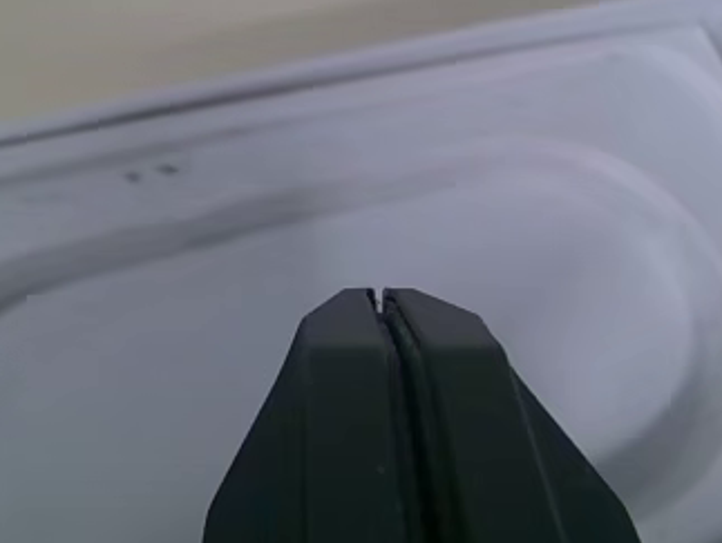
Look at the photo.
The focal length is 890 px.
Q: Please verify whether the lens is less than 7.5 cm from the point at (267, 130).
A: no
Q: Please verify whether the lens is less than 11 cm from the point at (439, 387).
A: yes
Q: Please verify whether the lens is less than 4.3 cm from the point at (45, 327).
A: no
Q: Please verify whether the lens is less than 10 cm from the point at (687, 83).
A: no
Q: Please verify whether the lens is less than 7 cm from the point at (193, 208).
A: no
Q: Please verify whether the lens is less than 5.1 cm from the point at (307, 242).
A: no
